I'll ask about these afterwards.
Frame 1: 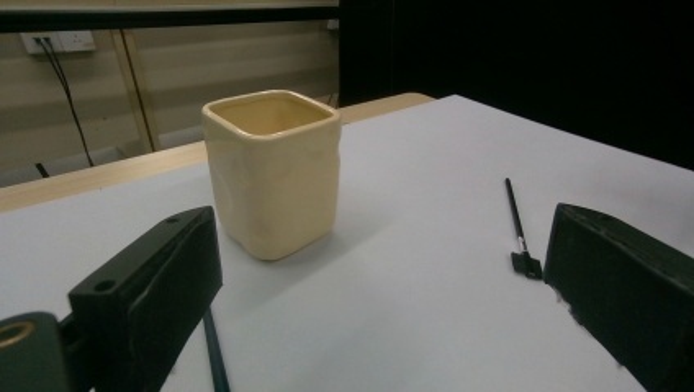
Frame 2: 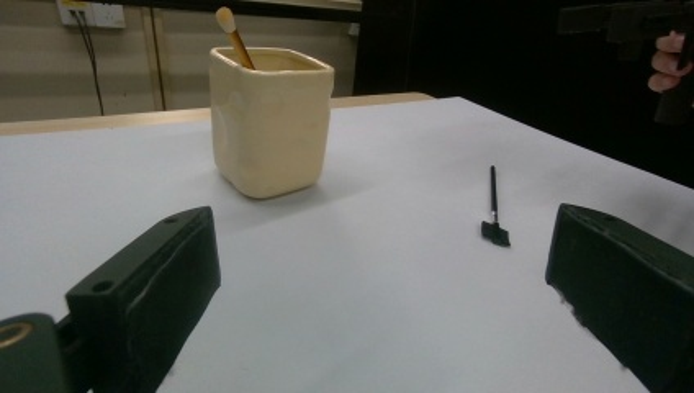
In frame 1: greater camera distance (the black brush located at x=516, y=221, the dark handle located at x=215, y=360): the black brush
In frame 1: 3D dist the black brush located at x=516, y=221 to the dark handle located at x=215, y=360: 11.3 inches
